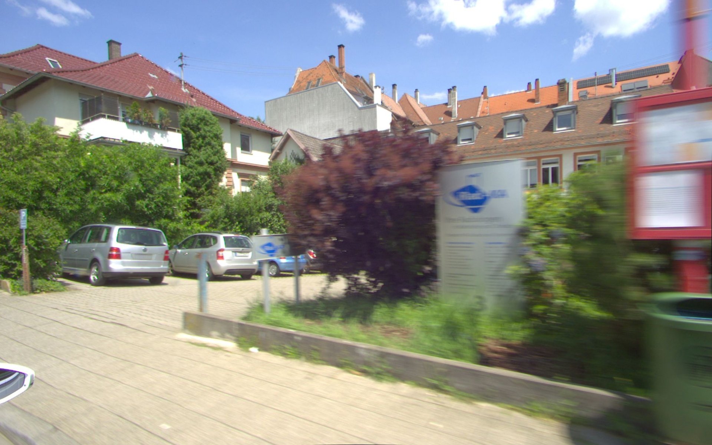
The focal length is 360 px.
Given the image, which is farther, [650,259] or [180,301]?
[180,301]

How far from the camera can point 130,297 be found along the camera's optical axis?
25.5 ft

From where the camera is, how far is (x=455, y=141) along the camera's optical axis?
4.26 metres

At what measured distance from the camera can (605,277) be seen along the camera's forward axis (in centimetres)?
241

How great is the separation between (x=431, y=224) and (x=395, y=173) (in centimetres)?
127

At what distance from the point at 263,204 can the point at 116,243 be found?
10.00 m

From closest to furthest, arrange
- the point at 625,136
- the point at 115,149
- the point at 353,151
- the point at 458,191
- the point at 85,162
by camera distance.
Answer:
the point at 458,191 < the point at 353,151 < the point at 85,162 < the point at 115,149 < the point at 625,136

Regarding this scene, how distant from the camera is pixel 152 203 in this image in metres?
13.6

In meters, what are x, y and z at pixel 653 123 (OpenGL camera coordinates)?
(1.62, 0.55, -1.98)

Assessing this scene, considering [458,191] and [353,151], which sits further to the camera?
[353,151]

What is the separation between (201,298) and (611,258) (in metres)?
7.54

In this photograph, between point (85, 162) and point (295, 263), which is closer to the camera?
point (295, 263)

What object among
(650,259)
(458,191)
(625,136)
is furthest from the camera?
(625,136)

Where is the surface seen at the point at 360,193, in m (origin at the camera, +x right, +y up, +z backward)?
(0.05, 0.42, -4.32)

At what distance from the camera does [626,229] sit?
2347mm

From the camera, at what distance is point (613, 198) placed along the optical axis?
7.93 feet

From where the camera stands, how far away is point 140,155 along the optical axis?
43.7 ft

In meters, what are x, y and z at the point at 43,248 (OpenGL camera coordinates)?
(-7.62, -0.45, -8.85)

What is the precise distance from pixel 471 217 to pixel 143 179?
517 inches

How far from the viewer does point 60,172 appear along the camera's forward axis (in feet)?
38.9

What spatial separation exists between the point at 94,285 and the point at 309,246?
792 centimetres

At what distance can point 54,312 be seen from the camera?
6033mm

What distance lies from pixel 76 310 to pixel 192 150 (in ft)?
44.3
